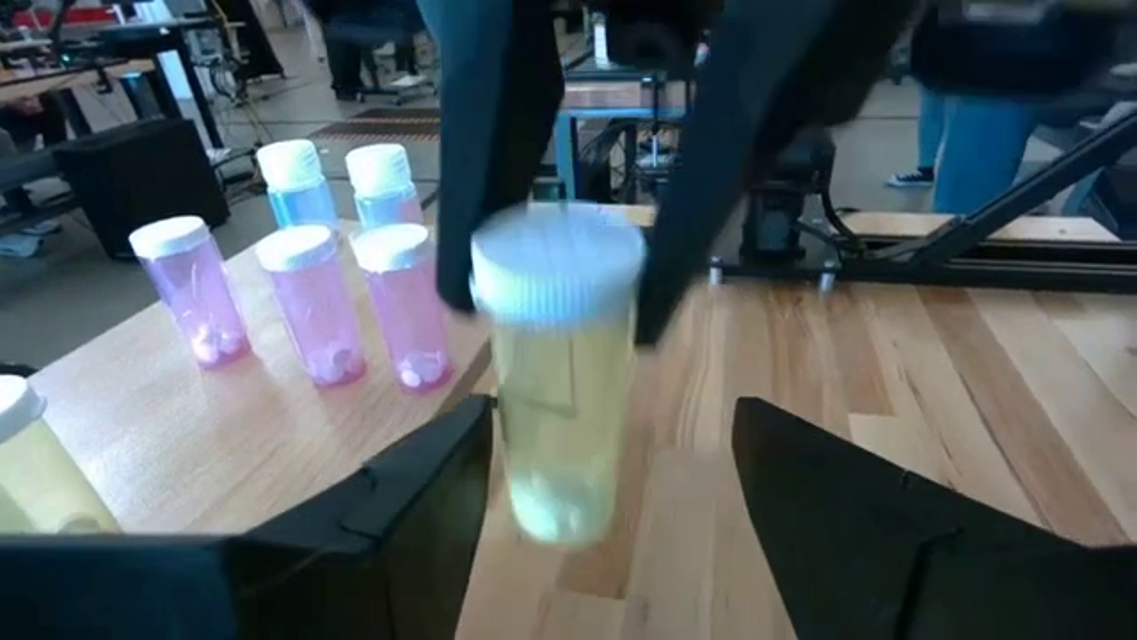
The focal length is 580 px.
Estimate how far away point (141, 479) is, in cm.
19.6
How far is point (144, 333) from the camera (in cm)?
27.9
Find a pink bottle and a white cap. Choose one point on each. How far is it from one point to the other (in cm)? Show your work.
Pink bottle: pixel (171, 242), depth ≈ 22.5 cm
White cap: pixel (294, 248), depth ≈ 20.7 cm
Gap in the image plane ≈ 5.8 cm
Depth gap = 22.5 − 20.7 = 1.8 cm
Straight-line distance = √(gap in the image plane² + depth gap²) = √(5.8² + 1.8²) = 6.1 cm
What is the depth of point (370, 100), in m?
5.179
